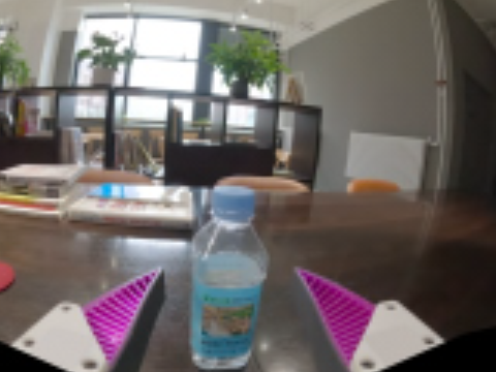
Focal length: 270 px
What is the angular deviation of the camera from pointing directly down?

About 77°

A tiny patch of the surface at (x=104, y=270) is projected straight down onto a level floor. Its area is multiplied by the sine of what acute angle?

About 90°

